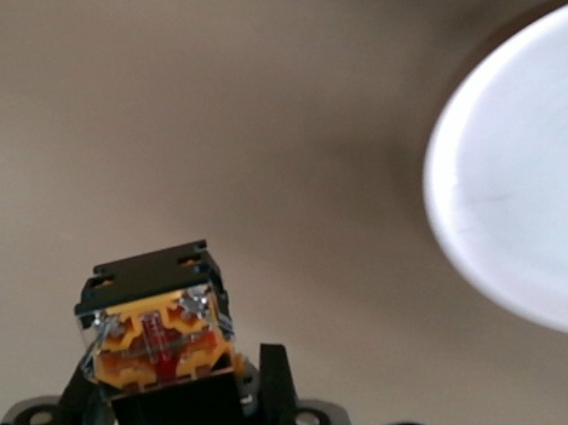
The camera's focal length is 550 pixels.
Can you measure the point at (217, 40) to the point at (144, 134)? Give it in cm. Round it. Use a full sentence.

The point at (144, 134) lies at a distance from the point at (217, 40) of about 8 cm.

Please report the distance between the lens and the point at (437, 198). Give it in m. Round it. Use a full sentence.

The distance from the camera to the point at (437, 198) is 0.30 m.

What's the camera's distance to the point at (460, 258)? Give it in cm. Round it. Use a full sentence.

The range from the camera to the point at (460, 258) is 32 cm.

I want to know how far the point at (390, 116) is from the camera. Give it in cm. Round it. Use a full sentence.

From where the picture was taken, the point at (390, 116) is about 30 cm away.

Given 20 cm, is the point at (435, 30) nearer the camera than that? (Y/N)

N

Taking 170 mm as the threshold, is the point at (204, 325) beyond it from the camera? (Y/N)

N

